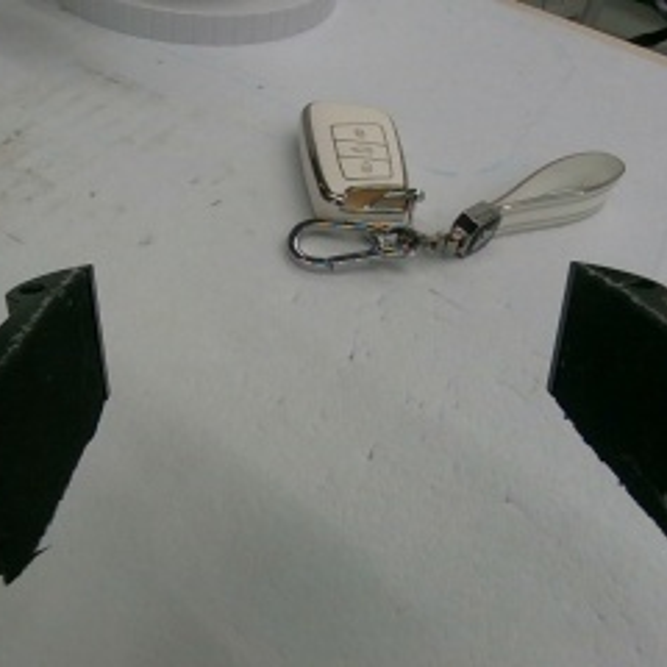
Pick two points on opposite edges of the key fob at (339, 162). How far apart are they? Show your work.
Actual size ≈ 3.7 cm
Edge pixels: (304, 162), (401, 162)
Apparent size = 401 - 304 = 97 px
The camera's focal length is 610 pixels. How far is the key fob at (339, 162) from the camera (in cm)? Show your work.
Distance from the camera = focal length · actual size / apparent size = 610 · 3.7 / 97 = 23.3 cm
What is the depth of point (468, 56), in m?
0.325
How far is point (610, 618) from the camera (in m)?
0.142
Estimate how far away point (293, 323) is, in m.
0.190
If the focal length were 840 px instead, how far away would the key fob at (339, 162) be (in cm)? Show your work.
Distance from the camera = focal length · actual size / apparent size = 840 · 3.7 / 97 = 32.0 cm
